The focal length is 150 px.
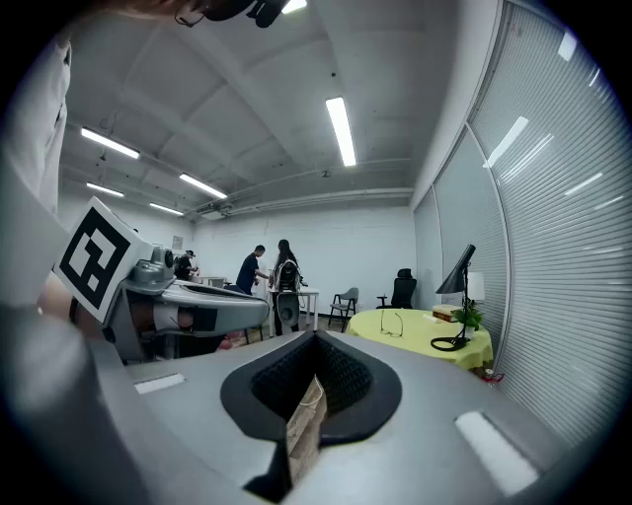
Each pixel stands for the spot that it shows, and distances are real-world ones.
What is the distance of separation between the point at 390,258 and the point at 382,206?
1249mm

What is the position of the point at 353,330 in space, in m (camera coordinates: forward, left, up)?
(0.881, -0.237, -0.498)

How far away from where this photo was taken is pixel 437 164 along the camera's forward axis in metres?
1.475

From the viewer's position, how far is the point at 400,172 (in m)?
2.922

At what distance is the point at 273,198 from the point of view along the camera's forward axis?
411.9 centimetres

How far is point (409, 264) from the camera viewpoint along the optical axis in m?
2.862

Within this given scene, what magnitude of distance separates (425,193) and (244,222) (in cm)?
481.4

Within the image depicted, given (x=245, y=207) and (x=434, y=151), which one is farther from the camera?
(x=245, y=207)

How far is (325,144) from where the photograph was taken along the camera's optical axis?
2.820 metres

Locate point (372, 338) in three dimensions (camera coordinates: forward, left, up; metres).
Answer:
(0.735, -0.315, -0.475)

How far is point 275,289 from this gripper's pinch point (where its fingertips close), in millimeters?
2067

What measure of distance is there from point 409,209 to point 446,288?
3.068m

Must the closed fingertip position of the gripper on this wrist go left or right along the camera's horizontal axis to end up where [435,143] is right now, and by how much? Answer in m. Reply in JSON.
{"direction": "right", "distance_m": 1.605}

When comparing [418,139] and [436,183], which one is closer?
[436,183]

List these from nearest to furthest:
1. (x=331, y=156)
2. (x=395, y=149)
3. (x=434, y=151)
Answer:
(x=434, y=151) < (x=395, y=149) < (x=331, y=156)

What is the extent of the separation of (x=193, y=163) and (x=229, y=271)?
11.118 ft

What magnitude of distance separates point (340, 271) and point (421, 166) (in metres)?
2.682

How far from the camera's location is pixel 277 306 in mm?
1942

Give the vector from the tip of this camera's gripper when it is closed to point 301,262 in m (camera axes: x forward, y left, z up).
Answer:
(3.617, 0.357, -0.179)

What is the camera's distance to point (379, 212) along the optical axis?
10.712ft

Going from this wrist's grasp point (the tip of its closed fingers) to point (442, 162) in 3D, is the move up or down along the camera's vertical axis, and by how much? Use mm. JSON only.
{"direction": "up", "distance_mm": 1172}

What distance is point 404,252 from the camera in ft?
9.634

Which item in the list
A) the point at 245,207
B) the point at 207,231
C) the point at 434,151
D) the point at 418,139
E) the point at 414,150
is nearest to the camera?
the point at 434,151

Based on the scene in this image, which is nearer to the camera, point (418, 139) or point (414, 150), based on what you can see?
point (418, 139)

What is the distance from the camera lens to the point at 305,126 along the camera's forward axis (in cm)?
236.8

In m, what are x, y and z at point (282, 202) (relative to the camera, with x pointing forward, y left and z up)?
(3.460, 0.805, 1.240)

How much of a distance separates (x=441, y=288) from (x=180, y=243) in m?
7.167
